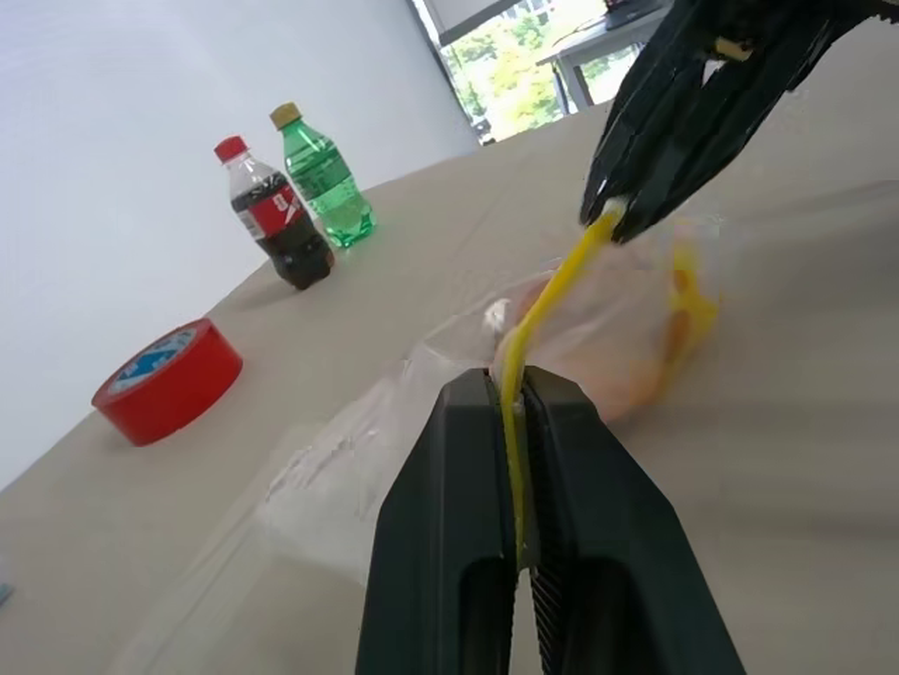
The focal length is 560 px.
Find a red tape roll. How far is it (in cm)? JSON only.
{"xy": [170, 383], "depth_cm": 43.8}
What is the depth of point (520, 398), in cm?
8.5
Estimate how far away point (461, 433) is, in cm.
7.3
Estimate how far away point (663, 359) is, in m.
0.219
